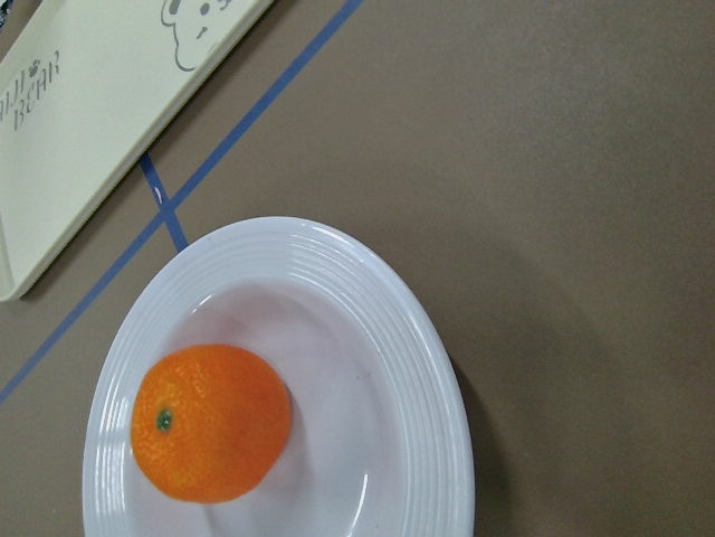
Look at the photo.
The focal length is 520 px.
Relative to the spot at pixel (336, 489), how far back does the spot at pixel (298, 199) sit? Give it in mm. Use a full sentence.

The distance from the camera to the spot at pixel (298, 199) exceeds that to the spot at pixel (336, 489) by 56 millimetres.

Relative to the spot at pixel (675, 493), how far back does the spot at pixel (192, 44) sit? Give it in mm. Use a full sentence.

The distance from the camera to the spot at pixel (192, 44) exceeds that to the spot at pixel (675, 493) by 197 millimetres.

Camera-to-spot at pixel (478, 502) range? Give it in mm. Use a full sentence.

By my estimate, the spot at pixel (478, 502) is 207 millimetres from the camera.

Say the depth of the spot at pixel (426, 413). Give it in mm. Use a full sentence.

Looking through the camera, the spot at pixel (426, 413) is about 192 millimetres away.

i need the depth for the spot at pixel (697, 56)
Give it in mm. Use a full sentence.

The spot at pixel (697, 56) is at a depth of 198 millimetres.

